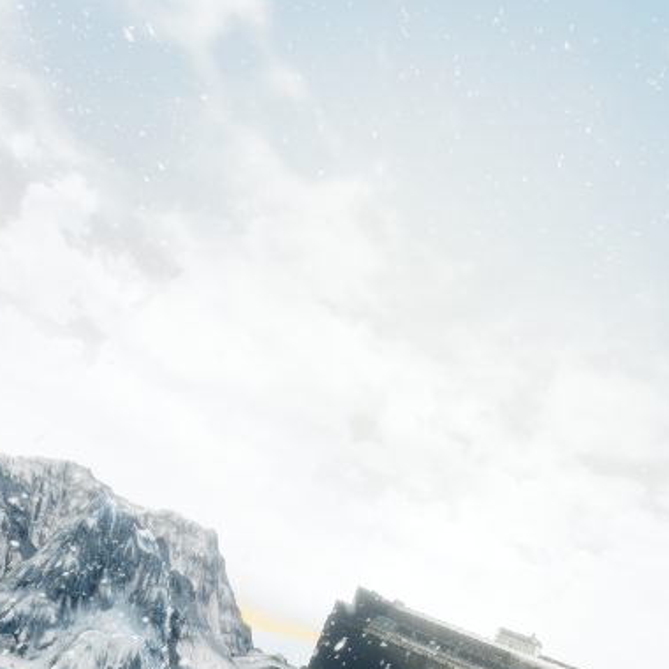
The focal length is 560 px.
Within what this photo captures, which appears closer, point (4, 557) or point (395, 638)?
point (4, 557)

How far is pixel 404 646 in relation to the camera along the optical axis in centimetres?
2726

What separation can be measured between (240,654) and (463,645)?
11.3m

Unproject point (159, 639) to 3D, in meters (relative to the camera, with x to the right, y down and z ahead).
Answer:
(-6.49, 11.91, 22.13)

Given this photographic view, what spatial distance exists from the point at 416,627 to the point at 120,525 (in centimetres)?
1618

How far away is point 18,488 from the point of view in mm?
25341

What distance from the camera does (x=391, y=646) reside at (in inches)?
1085

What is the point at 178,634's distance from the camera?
2390 cm

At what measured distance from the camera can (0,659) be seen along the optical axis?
1724 centimetres

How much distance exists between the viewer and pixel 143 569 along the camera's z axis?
81.1 ft

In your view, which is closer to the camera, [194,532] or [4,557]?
[4,557]

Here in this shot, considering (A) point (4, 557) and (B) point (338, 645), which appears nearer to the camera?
(A) point (4, 557)

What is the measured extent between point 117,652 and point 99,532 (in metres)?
6.72

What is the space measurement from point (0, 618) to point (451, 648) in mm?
24176

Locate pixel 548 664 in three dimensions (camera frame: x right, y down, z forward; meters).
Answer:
(11.02, 17.04, 26.14)

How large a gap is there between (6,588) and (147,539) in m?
7.01

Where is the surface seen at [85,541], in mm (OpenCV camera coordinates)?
(-9395, 8265, 23239)

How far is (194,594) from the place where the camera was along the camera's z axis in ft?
89.5

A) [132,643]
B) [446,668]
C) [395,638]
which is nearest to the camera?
[132,643]

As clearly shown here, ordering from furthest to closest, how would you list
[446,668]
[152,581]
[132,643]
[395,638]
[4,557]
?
[395,638] → [446,668] → [152,581] → [4,557] → [132,643]

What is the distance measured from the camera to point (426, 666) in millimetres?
26205

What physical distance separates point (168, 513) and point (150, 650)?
957cm

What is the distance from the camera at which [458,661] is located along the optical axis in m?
26.1
